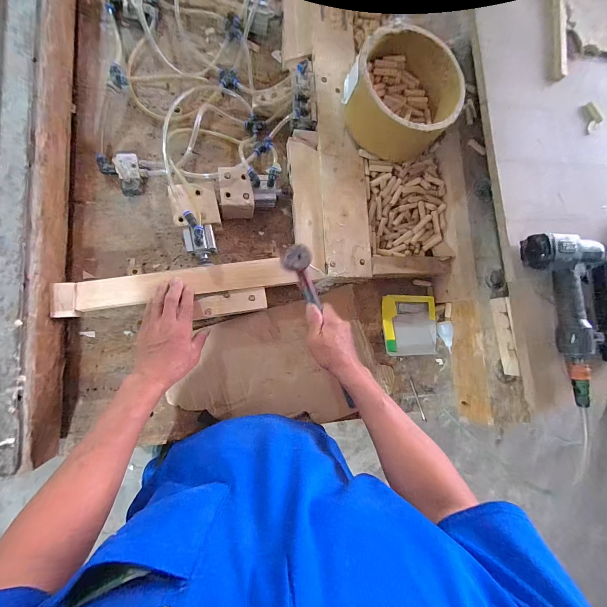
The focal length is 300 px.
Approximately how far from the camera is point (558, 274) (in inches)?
21.27

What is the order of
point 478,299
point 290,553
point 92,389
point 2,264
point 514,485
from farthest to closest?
1. point 514,485
2. point 478,299
3. point 92,389
4. point 2,264
5. point 290,553

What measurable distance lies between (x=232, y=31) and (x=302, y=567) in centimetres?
87.9

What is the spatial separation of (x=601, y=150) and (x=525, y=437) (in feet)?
5.109

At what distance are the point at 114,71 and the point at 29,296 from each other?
438 mm

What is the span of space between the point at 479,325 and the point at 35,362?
2.622ft

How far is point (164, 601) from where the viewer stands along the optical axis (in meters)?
0.178

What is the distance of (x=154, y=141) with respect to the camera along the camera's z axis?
24.16 inches

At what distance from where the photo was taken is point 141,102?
60.4 centimetres

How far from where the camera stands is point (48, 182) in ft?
1.624

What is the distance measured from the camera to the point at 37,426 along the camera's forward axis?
45.4 centimetres

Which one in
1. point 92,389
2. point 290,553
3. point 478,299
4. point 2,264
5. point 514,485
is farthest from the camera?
point 514,485

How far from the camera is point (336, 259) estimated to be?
0.607m

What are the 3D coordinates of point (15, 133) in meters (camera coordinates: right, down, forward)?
(-0.449, -0.266, 0.463)

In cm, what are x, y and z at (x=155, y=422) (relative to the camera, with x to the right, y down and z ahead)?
(-27.4, 22.2, 55.1)

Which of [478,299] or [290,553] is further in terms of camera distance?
[478,299]

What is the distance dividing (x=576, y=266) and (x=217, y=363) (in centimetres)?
69.1

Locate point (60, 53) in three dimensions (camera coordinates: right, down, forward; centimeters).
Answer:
(-43.7, -44.9, 53.4)

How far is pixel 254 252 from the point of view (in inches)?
24.73

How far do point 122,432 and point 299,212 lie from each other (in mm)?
482

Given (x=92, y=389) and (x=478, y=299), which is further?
(x=478, y=299)

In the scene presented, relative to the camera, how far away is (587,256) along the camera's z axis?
55.0 centimetres

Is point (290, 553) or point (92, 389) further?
point (92, 389)
